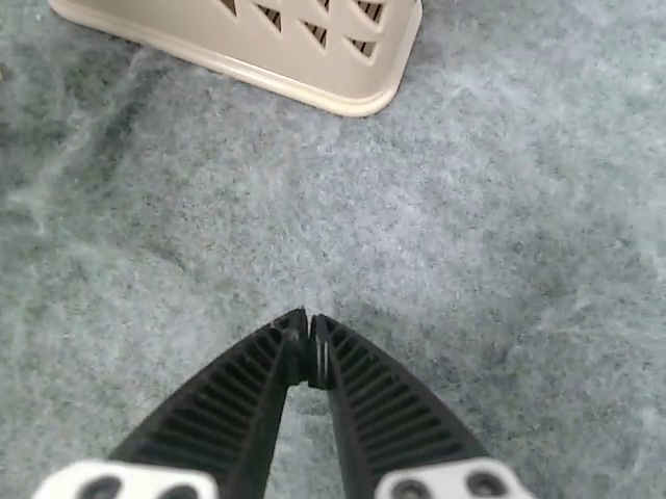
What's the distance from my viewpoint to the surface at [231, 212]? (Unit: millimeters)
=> about 166 mm
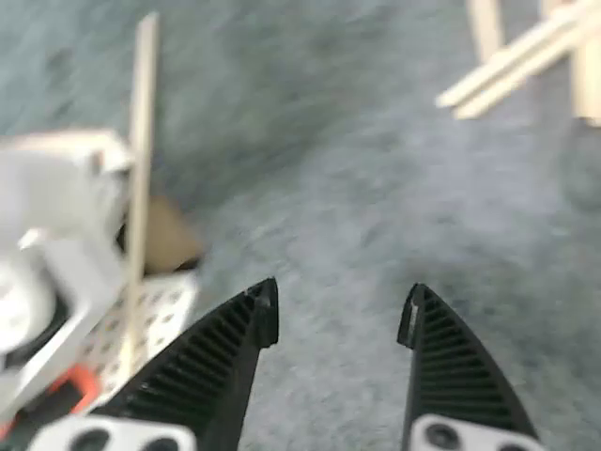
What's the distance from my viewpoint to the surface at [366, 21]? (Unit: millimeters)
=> about 179 mm
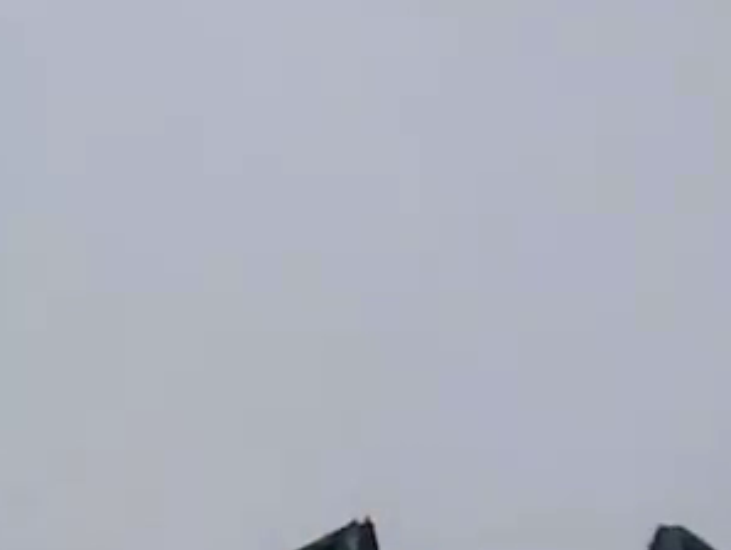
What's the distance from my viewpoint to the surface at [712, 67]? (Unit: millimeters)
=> about 338 mm
